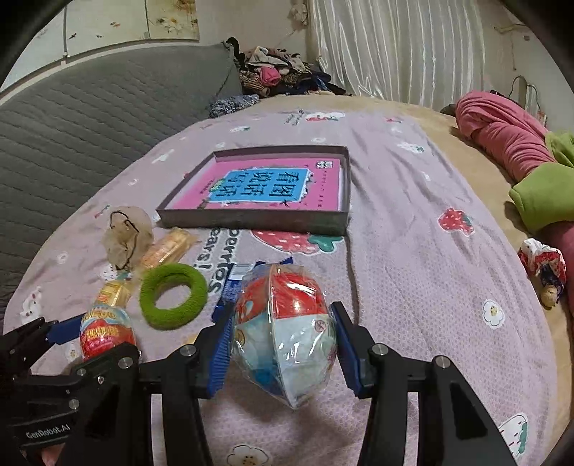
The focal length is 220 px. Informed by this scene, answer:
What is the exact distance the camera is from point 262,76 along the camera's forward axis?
1.35m

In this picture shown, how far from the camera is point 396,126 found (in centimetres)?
57.3

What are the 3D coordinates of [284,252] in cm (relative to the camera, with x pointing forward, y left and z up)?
(25.9, 0.1, -0.2)

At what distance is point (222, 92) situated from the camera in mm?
1173

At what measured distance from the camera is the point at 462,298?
0.550 ft

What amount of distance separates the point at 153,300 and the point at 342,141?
0.50 meters

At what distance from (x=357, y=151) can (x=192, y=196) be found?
35.6cm

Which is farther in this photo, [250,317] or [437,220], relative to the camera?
[437,220]

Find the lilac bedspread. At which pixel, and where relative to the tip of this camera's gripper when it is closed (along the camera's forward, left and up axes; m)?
[412,251], offset (0.097, -0.147, 0.036)

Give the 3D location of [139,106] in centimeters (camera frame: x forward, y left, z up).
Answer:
(64.8, 63.4, 62.9)

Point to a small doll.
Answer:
[543, 269]

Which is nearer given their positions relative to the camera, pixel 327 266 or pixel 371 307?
pixel 371 307

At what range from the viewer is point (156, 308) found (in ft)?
0.61

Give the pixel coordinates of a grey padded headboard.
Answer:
(89,118)

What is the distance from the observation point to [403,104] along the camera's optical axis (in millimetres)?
1036

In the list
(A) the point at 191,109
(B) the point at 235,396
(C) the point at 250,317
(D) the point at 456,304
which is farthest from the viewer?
(A) the point at 191,109

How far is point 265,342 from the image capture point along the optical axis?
3.30 inches

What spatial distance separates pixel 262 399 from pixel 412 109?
4.671 ft

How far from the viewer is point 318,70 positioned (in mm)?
1768

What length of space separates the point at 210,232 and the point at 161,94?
0.98 meters

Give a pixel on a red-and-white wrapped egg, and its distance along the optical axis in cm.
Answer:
(285, 333), 8.3 cm
